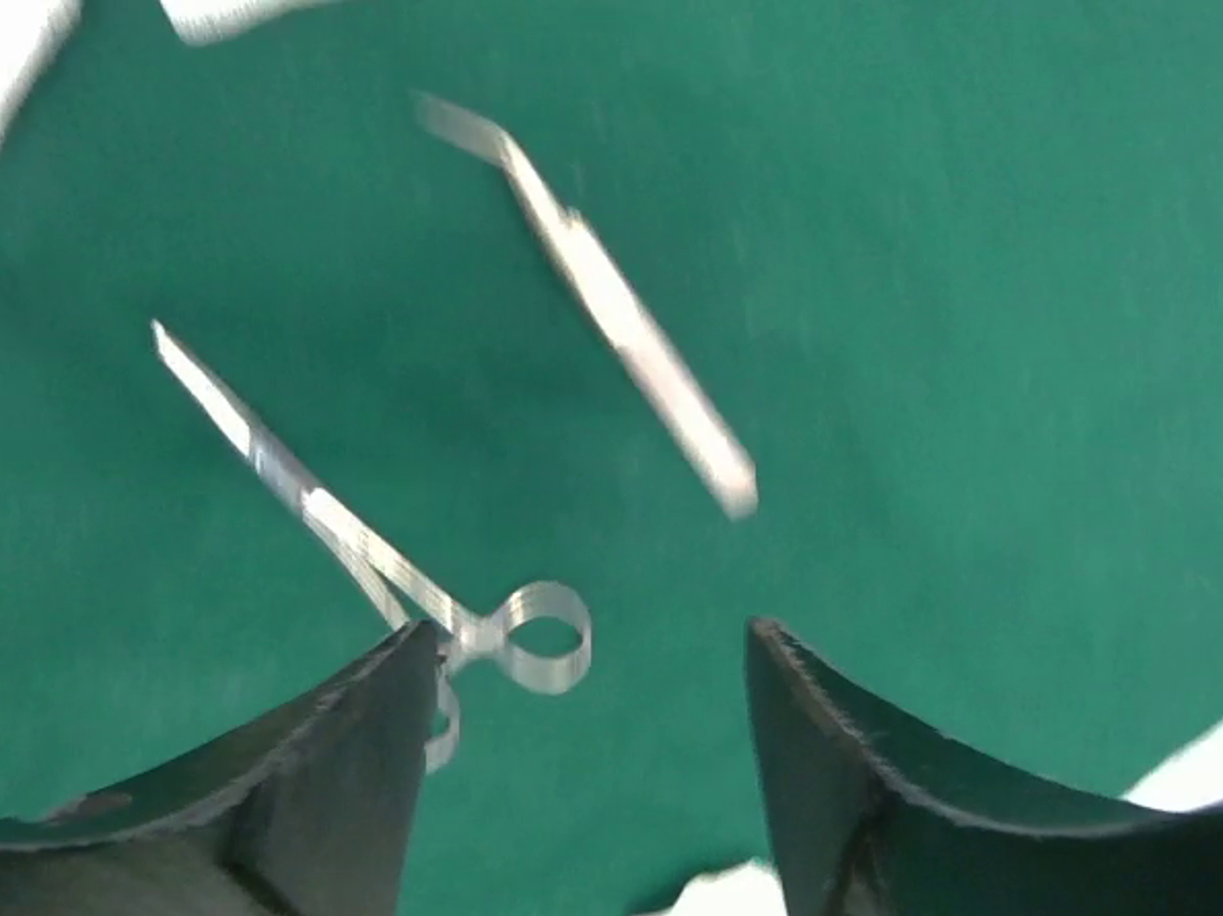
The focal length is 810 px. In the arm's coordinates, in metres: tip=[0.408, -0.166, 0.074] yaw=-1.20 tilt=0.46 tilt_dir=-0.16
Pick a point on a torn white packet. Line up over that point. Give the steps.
Torn white packet: at (9, 50)
Spot straight below the gripper: (545, 504)
Offset right in the image ≈ -0.086 m
Offset up in the image ≈ 0.096 m
Image right, in the arm's axes = (cos(yaw), sin(yaw)) = (cos(-1.20), sin(-1.20)) = (0.362, -0.932)
Image up, in the arm's axes = (-sin(yaw), cos(yaw)) = (0.932, 0.362)
Move = offset right × image right + offset up × image up = -0.086 × (0.362, -0.932) + 0.096 × (0.932, 0.362) = (0.058, 0.115) m
Goal = tip + move = (0.408, -0.166) + (0.058, 0.115) = (0.466, -0.051) m
Length of the move = √(0.058² + 0.115²) = 0.129 m
Already lined up (within 0.02 m)? 0.129 ≥ 0.02, so no
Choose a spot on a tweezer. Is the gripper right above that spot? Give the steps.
Tweezer: at (589, 268)
Spot straight below the gripper: (545, 504)
Offset right in the image ≈ 0.012 m
Offset up in the image ≈ 0.056 m
Image right, in the arm's axes = (cos(yaw), sin(yaw)) = (cos(-1.20), sin(-1.20)) = (0.362, -0.932)
Image up, in the arm's axes = (-sin(yaw), cos(yaw)) = (0.932, 0.362)
Move = offset right × image right + offset up × image up = 0.012 × (0.362, -0.932) + 0.056 × (0.932, 0.362) = (0.057, 0.009) m
Goal = tip + move = (0.408, -0.166) + (0.057, 0.009) = (0.465, -0.157) m
Length of the move = √(0.057² + 0.009²) = 0.058 m
Lined up (within 0.02 m)? 0.058 ≥ 0.02, so no
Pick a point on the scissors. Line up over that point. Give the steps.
Scissors: at (480, 637)
Spot straight below the gripper: (545, 504)
Offset right in the image ≈ -0.018 m
Offset up in the image ≈ -0.036 m
Image right, in the arm's axes = (cos(yaw), sin(yaw)) = (cos(-1.20), sin(-1.20)) = (0.362, -0.932)
Image up, in the arm's axes = (-sin(yaw), cos(yaw)) = (0.932, 0.362)
Move = offset right × image right + offset up × image up = -0.018 × (0.362, -0.932) + (-0.036) × (0.932, 0.362) = (-0.040, 0.004) m
Goal = tip + move = (0.408, -0.166) + (-0.040, 0.004) = (0.368, -0.162) m
Length of the move = √((-0.040)² + 0.004²) = 0.040 m
Already lined up (within 0.02 m)? 0.040 ≥ 0.02, so no
